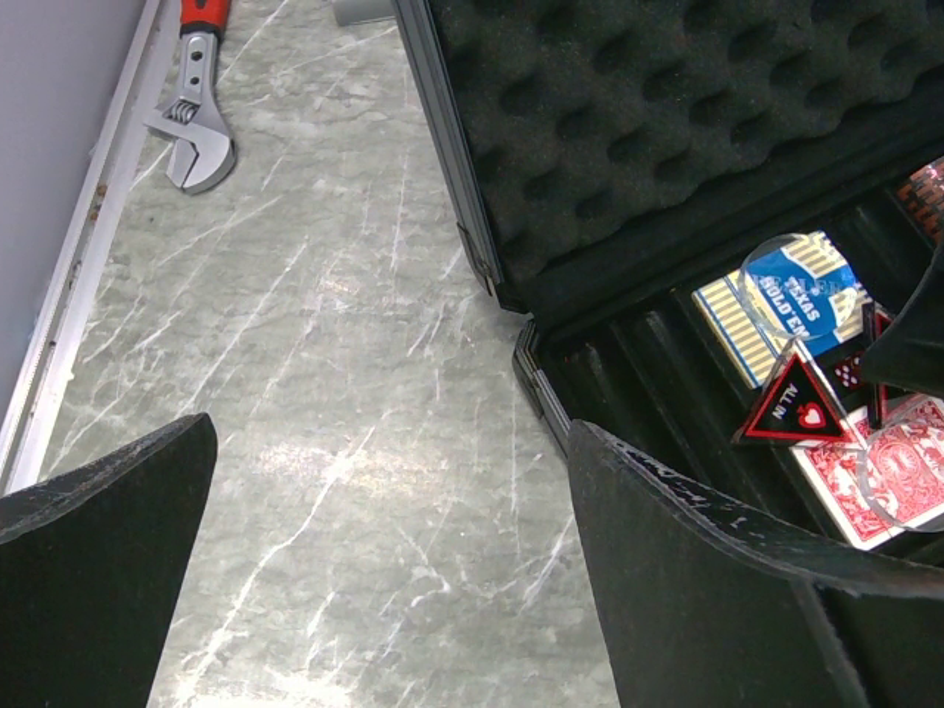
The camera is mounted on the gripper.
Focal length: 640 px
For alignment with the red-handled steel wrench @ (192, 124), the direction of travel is left.
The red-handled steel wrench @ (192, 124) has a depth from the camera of 44.3 cm.
